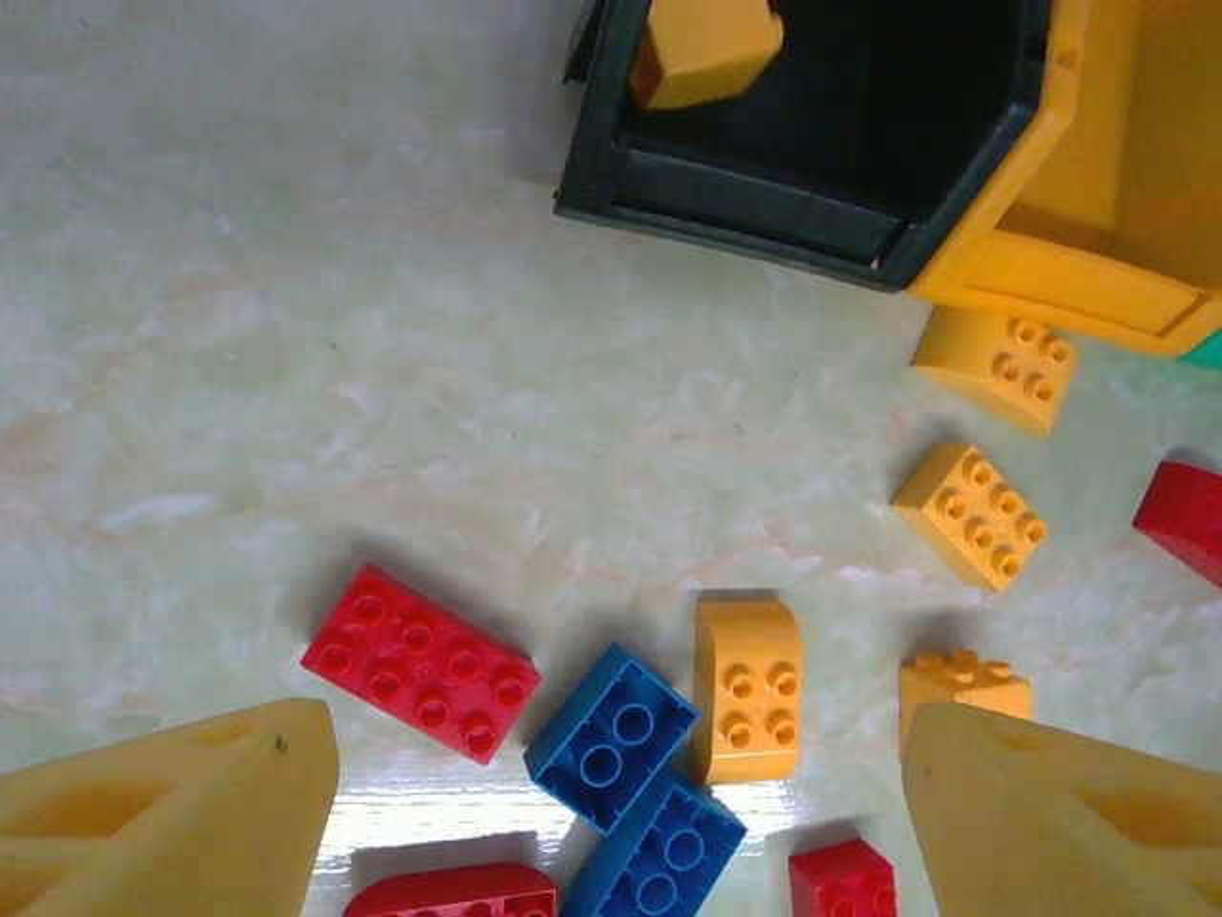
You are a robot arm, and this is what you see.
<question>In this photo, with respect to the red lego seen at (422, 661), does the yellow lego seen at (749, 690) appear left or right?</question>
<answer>right</answer>
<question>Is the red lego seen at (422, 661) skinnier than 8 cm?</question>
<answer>yes</answer>
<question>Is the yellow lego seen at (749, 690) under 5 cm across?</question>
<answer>yes</answer>
